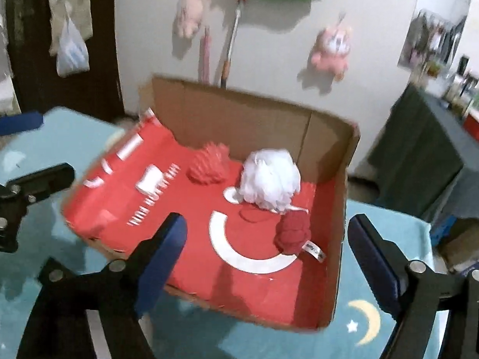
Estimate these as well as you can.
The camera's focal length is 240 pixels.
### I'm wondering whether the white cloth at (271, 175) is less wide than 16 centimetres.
yes

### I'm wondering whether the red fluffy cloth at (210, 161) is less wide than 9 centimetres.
yes

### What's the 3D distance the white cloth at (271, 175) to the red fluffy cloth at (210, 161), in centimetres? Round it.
approximately 9 centimetres

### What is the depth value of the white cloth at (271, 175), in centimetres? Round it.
approximately 33 centimetres

